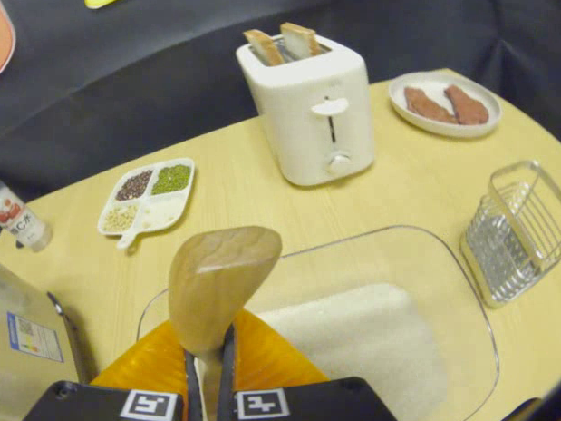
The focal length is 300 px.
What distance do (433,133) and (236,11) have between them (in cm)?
44.1

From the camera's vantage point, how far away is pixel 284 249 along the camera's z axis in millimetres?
324

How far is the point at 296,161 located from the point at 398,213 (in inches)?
5.44

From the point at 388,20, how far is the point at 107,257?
0.80 m

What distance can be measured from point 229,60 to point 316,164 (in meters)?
0.36

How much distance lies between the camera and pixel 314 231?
1.087 ft

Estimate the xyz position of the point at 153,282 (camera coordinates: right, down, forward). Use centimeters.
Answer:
(-15.1, 10.3, 32.4)

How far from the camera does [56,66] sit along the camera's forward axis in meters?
0.40

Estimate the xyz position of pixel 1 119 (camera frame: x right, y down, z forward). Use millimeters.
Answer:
(-633, -246, 410)

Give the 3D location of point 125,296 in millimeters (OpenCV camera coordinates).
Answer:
(-188, 127, 315)

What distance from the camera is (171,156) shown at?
1.688 ft

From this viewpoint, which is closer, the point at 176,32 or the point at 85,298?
the point at 85,298

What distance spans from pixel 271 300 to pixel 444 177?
27.3cm

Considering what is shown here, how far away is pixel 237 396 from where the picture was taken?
67 mm

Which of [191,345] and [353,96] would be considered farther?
[353,96]

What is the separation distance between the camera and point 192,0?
408 mm

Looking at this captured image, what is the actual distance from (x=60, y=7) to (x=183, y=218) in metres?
0.56

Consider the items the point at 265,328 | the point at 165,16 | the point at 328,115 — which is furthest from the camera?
the point at 165,16

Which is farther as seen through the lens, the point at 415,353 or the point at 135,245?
the point at 135,245

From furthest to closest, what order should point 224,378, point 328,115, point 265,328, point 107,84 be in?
1. point 107,84
2. point 328,115
3. point 265,328
4. point 224,378

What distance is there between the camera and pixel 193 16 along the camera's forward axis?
0.43 m

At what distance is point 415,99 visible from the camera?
0.44 meters

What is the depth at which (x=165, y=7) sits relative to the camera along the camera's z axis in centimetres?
40.3
